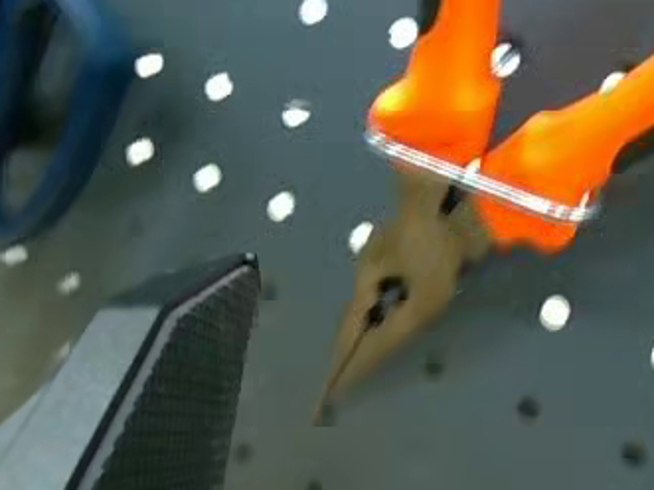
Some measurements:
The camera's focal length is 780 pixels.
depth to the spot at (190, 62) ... 194 mm.
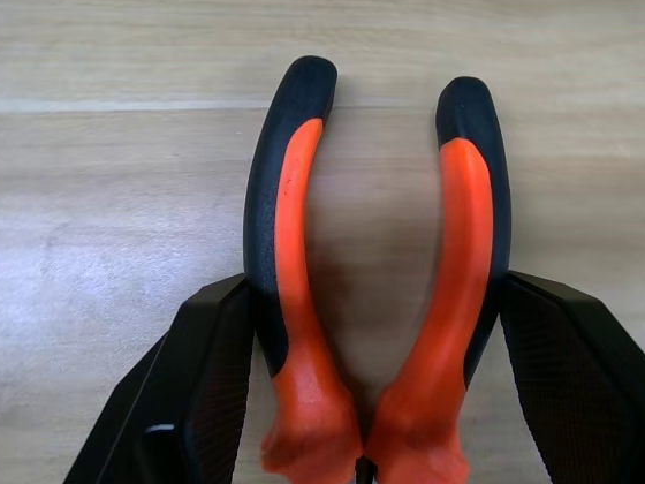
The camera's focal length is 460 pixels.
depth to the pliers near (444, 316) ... 94 mm.
